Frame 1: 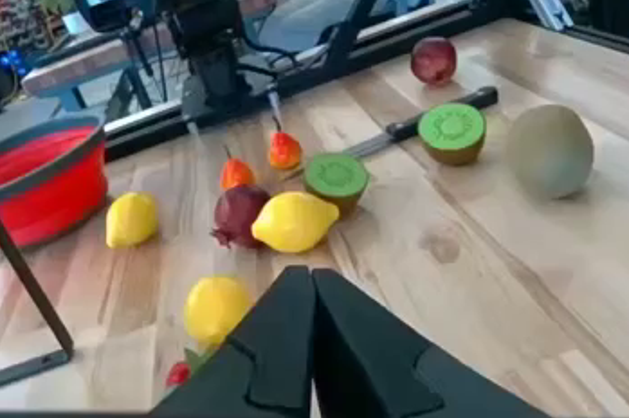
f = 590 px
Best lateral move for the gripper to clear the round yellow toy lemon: right.
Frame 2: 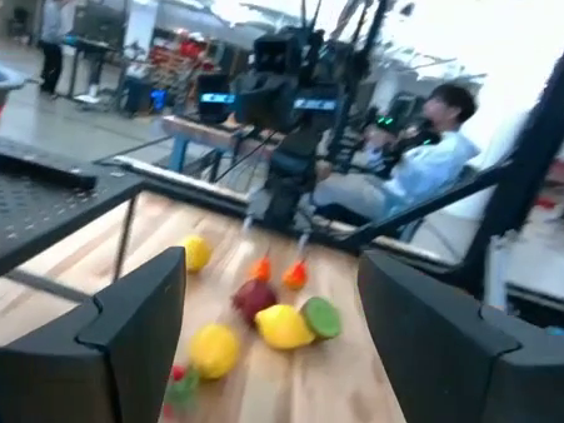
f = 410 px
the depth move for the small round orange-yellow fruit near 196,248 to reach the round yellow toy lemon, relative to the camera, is closer
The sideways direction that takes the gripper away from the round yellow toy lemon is right.
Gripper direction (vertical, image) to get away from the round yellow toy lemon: up.
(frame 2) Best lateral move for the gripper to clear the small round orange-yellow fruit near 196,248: right.
